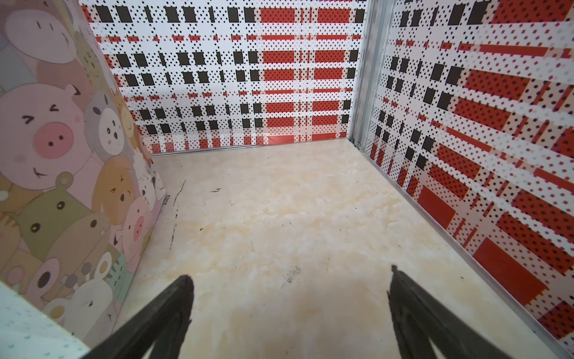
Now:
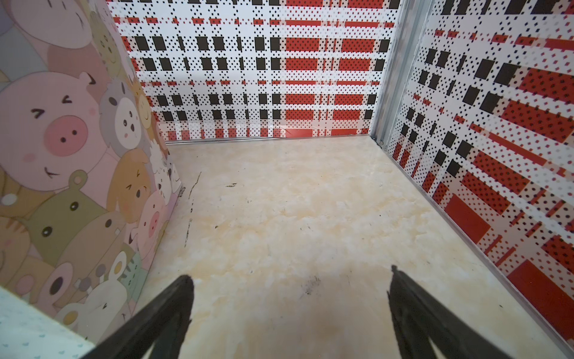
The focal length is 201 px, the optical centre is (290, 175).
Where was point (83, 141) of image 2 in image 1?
[69, 146]
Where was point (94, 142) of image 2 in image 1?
[79, 148]
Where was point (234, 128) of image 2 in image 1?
[218, 138]
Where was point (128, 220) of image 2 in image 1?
[113, 221]
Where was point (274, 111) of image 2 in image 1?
[256, 120]
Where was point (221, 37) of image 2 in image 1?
[201, 52]
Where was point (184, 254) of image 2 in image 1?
[169, 256]
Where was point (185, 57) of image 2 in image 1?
[166, 72]
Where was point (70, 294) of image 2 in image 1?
[57, 289]
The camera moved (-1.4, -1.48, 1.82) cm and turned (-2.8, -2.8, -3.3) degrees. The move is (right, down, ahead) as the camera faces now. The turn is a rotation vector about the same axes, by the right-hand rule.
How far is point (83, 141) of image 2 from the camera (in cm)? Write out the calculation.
In image 1: (69, 146)
Lens distortion: small
Without the rotation = (69, 146) rotated by (2.8, 2.8, 3.3) degrees = (90, 126)
Disparity in y = 126 - 141 = -15 px
Pixels from centre = 126 - 175 = -49 px
Depth = (focal length * move down - pixels from centre * move ahead) / disparity = (201 * (-1.48) - (-49) * 1.82) / (-15) = (-297.48 - (-89.18)) / (-15) = -208.3 / (-15) = 13.9 cm
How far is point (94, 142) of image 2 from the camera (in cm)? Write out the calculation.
In image 1: (79, 148)
Lens distortion: small
Without the rotation = (79, 148) rotated by (2.8, 2.8, 3.3) degrees = (99, 128)
Disparity in y = 128 - 142 = -14 px
Pixels from centre = 128 - 175 = -47 px
Depth = (focal length * move down - pixels from centre * move ahead) / disparity = (201 * (-1.48) - (-47) * 1.82) / (-14) = (-297.48 - (-85.54)) / (-14) = -211.94 / (-14) = 15.1 cm
